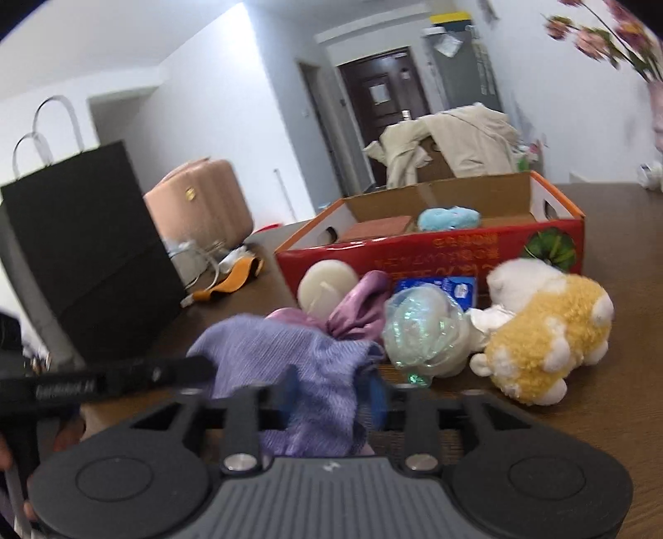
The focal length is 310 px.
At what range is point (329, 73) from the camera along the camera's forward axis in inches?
142.76

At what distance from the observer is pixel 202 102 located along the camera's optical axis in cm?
255.9

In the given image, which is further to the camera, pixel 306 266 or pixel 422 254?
pixel 306 266

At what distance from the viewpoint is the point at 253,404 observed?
0.277ft

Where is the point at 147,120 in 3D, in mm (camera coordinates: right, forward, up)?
(-2307, 2846, 2222)

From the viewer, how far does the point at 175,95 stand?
8.441 feet

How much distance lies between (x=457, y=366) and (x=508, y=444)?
0.139 meters

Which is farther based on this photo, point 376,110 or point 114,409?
point 376,110

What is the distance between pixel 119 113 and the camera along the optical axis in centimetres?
286.5

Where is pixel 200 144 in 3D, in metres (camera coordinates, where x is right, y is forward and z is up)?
(-1.455, 2.852, 1.692)

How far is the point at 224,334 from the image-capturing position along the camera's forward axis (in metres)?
0.180

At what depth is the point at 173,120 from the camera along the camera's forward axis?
109.01 inches

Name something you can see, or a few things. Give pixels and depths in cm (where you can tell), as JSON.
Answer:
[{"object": "pouch", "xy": [290, 357]}, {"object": "cream foam roll", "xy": [327, 286], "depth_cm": 28.1}, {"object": "iridescent ball", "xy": [419, 328], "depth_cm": 18.8}, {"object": "red cardboard box", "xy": [435, 249], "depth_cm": 27.2}, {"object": "blue plush", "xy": [448, 218], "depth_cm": 38.1}, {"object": "pink satin bag", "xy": [361, 303], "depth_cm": 24.5}]

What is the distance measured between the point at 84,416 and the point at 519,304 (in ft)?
1.663

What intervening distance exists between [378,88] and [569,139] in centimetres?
378.1

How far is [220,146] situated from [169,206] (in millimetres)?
2684

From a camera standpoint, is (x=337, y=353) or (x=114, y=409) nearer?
(x=337, y=353)

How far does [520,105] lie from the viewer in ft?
5.081
